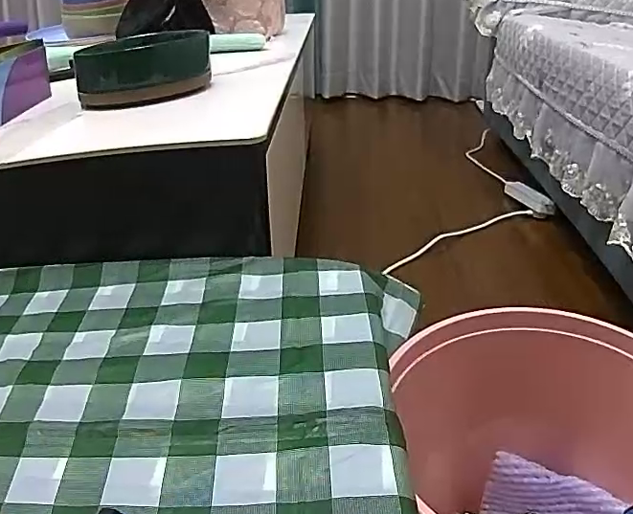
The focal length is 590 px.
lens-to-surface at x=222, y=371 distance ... 34.1 centimeters
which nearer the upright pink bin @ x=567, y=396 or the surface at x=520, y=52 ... the upright pink bin @ x=567, y=396
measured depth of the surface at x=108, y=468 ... 27.7 centimeters
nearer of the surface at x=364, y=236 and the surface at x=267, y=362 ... the surface at x=267, y=362
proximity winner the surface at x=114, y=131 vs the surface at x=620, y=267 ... the surface at x=114, y=131
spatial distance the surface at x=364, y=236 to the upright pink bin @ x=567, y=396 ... 77.0 centimeters
